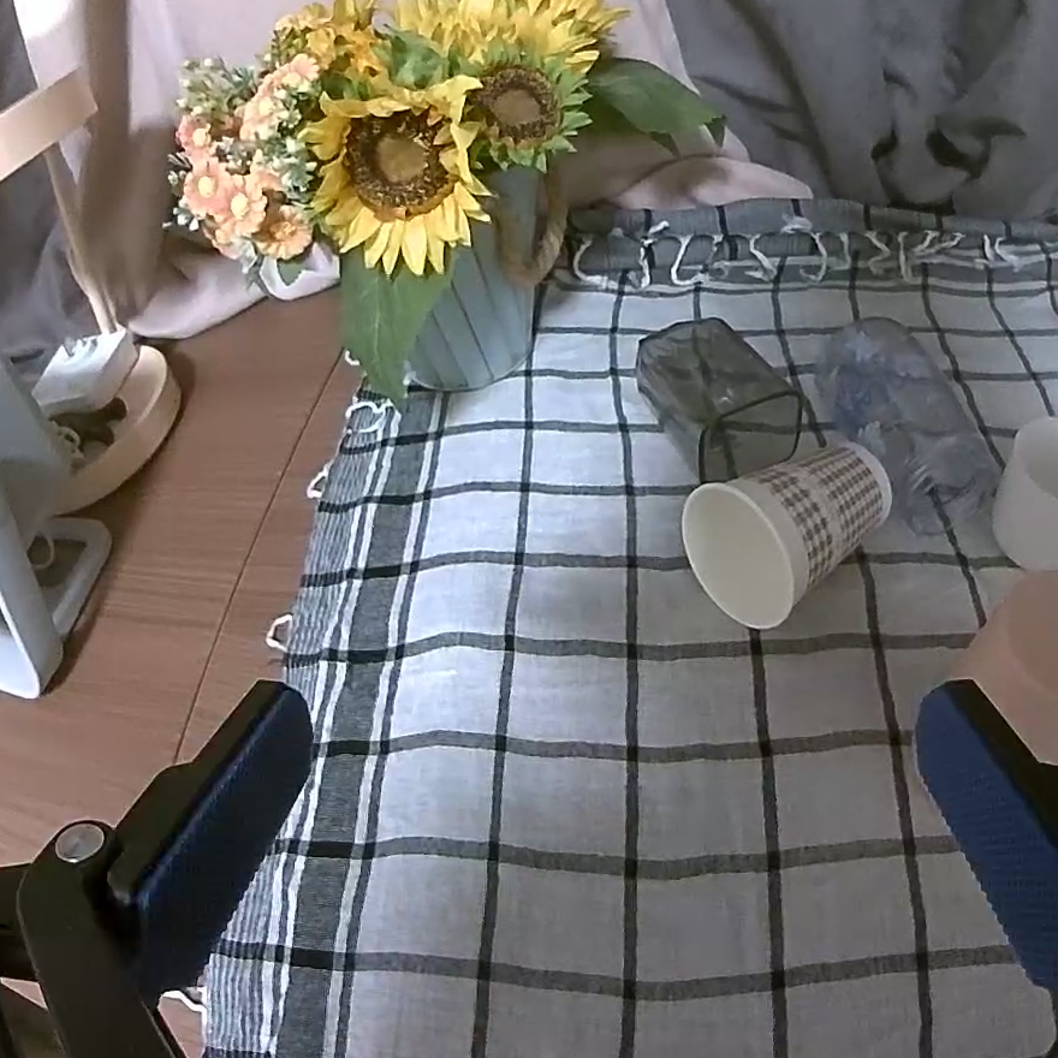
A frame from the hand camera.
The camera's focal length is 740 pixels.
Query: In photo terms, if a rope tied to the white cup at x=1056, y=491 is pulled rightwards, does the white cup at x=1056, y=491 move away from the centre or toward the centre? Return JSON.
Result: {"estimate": "away from the centre"}
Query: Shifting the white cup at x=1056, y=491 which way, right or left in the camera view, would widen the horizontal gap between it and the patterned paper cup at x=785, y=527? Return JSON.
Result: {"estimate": "right"}
